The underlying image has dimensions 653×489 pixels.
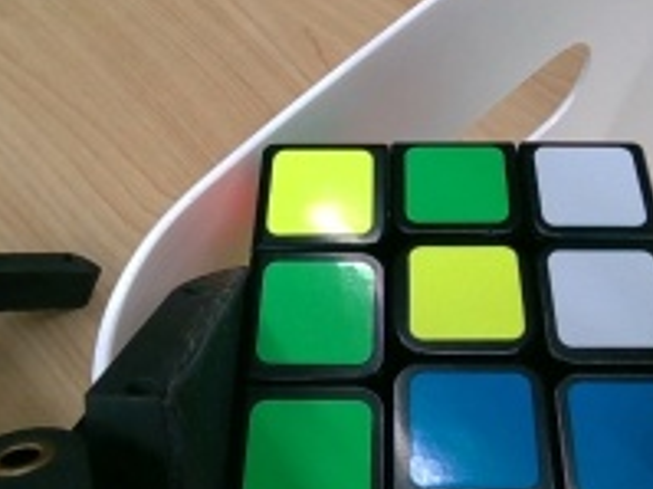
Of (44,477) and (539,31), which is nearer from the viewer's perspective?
(44,477)

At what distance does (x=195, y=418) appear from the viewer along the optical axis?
0.237 feet

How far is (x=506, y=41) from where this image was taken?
0.139m

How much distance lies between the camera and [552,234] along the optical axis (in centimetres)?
9.4

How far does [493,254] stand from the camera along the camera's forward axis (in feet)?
0.308

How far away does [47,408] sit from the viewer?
0.266 metres

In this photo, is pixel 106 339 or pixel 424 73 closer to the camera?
pixel 106 339

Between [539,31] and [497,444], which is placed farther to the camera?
[539,31]

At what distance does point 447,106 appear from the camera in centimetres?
13.9

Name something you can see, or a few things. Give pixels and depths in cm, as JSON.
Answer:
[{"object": "colour puzzle cube", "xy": [464, 349], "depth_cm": 8.7}]

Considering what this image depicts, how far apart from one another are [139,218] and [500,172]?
223mm

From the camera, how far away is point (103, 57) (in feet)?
1.128

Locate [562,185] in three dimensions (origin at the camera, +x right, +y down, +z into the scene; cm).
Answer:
(3.3, -0.8, 9.9)

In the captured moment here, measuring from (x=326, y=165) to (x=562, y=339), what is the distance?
0.041m

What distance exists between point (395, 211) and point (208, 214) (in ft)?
0.082

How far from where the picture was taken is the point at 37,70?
0.347 meters

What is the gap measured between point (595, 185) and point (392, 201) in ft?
0.095

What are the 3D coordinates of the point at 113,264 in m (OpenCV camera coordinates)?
(-0.083, 0.008, 0.292)
